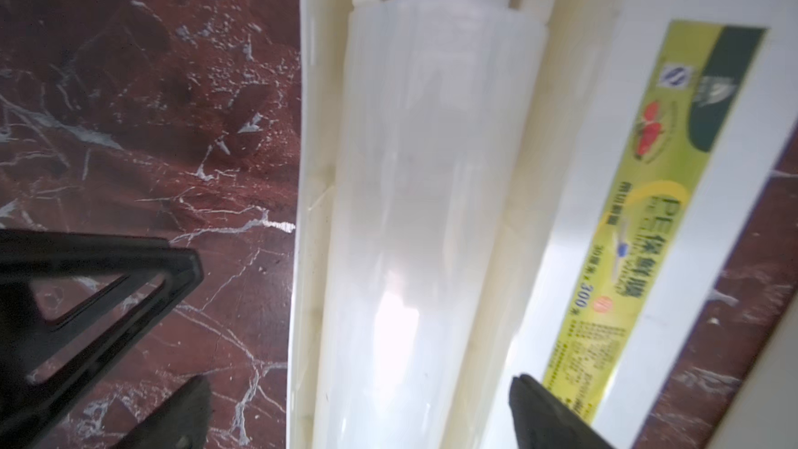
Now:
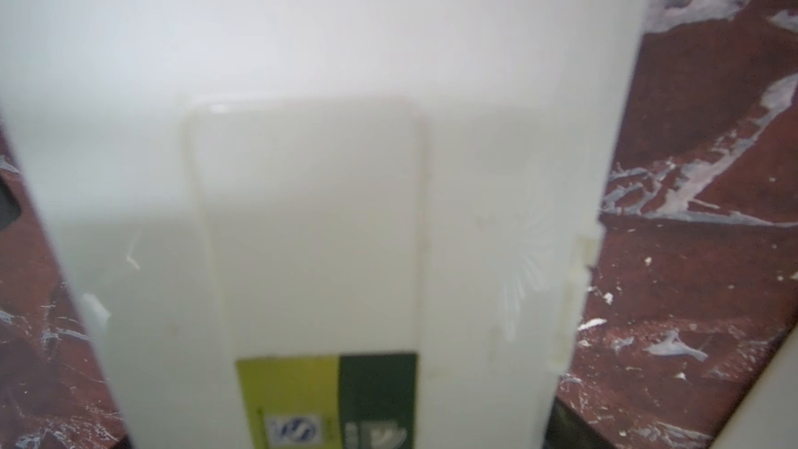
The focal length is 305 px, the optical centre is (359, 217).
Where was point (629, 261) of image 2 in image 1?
hidden
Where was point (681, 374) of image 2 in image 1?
[714, 320]
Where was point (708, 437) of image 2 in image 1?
[741, 381]
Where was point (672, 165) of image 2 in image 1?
hidden
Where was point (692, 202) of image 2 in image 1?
hidden
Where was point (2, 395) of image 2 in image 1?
hidden
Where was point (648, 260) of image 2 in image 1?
hidden
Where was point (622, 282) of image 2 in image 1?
hidden
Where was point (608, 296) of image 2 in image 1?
hidden
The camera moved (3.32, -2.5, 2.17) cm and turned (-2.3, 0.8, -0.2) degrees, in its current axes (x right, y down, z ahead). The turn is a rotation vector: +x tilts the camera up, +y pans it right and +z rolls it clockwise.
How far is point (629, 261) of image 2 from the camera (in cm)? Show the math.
Match in image 1: hidden, so can't triangulate
Depth by eye ≈ 13.3 cm
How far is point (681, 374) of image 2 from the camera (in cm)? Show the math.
Match in image 1: (714, 320)
Lens distortion: small, but non-square pixels can throw off triangulation
Depth by eye ≈ 14.7 cm
